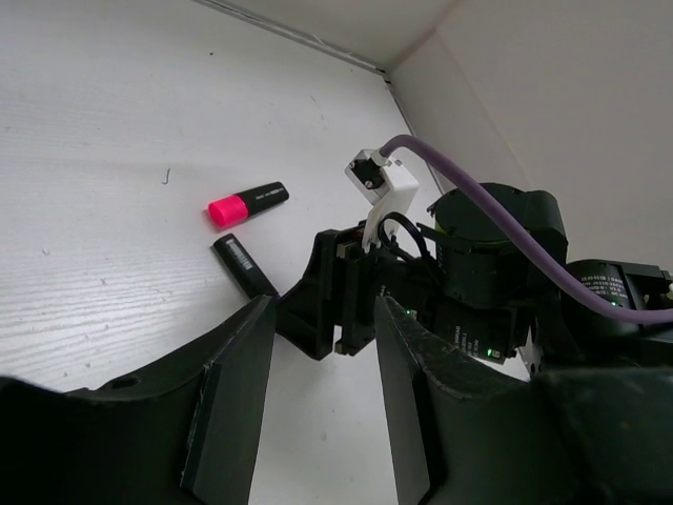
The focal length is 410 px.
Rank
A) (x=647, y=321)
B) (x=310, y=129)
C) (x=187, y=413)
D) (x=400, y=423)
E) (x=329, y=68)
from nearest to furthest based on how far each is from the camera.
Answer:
1. (x=187, y=413)
2. (x=400, y=423)
3. (x=647, y=321)
4. (x=310, y=129)
5. (x=329, y=68)

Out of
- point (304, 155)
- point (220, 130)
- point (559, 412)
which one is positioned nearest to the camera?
point (559, 412)

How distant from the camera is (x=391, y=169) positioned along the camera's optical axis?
290 millimetres

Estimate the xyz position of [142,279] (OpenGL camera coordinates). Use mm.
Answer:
(-154, -16, -320)

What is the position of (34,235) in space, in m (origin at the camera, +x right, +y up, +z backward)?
(-0.212, 0.016, -0.282)

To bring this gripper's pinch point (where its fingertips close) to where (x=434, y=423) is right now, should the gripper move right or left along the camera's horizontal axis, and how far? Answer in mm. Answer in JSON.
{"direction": "right", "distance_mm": 20}

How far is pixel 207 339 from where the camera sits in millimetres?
101

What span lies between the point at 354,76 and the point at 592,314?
2.124 ft

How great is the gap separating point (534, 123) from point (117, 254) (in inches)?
27.73

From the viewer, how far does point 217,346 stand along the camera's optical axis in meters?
0.10

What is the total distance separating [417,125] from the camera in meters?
0.89

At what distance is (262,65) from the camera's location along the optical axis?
56.4cm

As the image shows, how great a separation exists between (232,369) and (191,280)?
27.6 cm

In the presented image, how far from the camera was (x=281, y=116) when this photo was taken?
0.54 meters

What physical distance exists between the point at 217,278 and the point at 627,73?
684mm

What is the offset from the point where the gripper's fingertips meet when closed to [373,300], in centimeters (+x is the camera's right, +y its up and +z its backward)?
(3.1, -1.4, -15.0)

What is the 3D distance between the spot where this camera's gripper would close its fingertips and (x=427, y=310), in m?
0.14

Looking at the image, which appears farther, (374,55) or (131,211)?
(374,55)

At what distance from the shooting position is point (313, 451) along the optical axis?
356mm

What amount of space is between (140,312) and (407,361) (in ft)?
0.91

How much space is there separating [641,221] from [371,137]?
1.474ft

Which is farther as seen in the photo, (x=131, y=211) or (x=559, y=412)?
(x=131, y=211)

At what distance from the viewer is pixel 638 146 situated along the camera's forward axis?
63.1cm

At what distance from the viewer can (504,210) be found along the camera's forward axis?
20.4 centimetres

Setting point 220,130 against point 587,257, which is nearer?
point 220,130

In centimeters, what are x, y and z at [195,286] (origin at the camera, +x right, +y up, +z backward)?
(-12.2, -2.4, -34.8)

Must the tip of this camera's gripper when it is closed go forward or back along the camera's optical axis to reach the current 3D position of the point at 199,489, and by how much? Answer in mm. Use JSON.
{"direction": "back", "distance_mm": 73}
